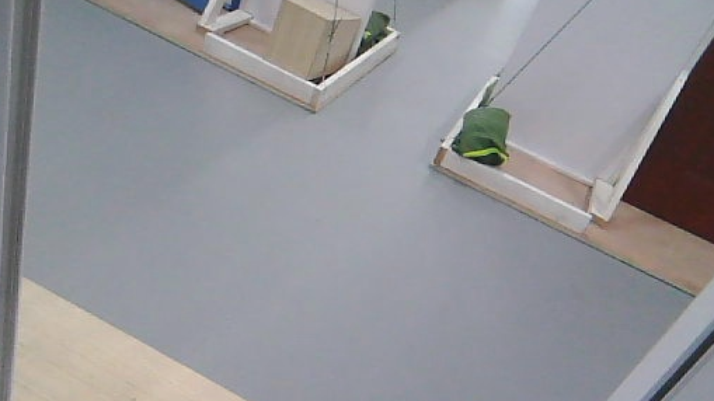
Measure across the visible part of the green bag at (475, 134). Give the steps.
Physical size ≈ 19.9 cm
Edges: (458, 134), (507, 136)
Size in the image = √((507 - 458)² + (136 - 134)²) = 49 px
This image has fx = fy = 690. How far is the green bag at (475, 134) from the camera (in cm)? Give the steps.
Depth = focal length · physical size / size in the image = 690 · 19.9 / 49 = 280.2 cm
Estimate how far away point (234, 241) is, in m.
1.953
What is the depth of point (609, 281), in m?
2.502
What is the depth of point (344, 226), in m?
2.211
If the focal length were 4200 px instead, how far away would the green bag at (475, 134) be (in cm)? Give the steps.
Depth = focal length · physical size / size in the image = 4200 · 19.9 / 49 = 1705.7 cm
